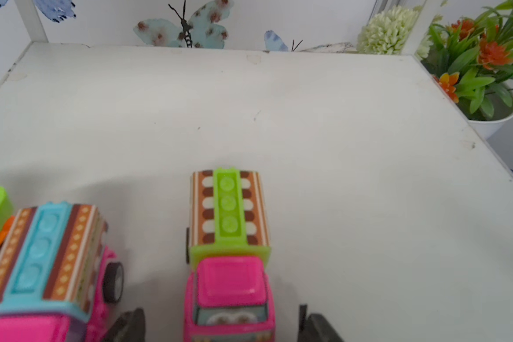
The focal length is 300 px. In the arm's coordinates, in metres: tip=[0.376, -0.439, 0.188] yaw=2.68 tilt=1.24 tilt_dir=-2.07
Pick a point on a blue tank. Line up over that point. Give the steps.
Blue tank: at (48, 289)
Where the gripper would land: (219, 324)
Gap right in the image ≈ -0.047 m
Gap up in the image ≈ 0.000 m
Image right, in the arm's axes = (cos(yaw), sin(yaw)) = (cos(2.68), sin(2.68)) = (-0.895, 0.445)
Image up, in the arm's axes = (-sin(yaw), cos(yaw)) = (-0.445, -0.895)
Move = gap right × image right + gap up × image up = -0.047 × (-0.895, 0.445) + 0.000 × (-0.445, -0.895) = (0.042, -0.021) m
New position = tip + move = (0.376, -0.439) + (0.042, -0.021) = (0.418, -0.460) m
Length of the move = √(0.042² + (-0.021)²) = 0.047 m
Lined up to begin with (within 0.02 m)? 0.047 ≥ 0.02, so no
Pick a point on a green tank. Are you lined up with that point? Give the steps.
Green tank: at (229, 206)
Where the gripper would land: (219, 324)
Gap right in the image ≈ 0.001 m
Gap up in the image ≈ 0.025 m
Image right, in the arm's axes = (cos(yaw), sin(yaw)) = (cos(2.68), sin(2.68)) = (-0.895, 0.445)
Image up, in the arm's axes = (-sin(yaw), cos(yaw)) = (-0.445, -0.895)
Move = gap right × image right + gap up × image up = 0.001 × (-0.895, 0.445) + 0.025 × (-0.445, -0.895) = (-0.012, -0.022) m
New position = tip + move = (0.376, -0.439) + (-0.012, -0.022) = (0.364, -0.461) m
Length of the move = √((-0.012)² + (-0.022)²) = 0.025 m
Lined up (within 0.02 m)? 0.025 ≥ 0.02, so no
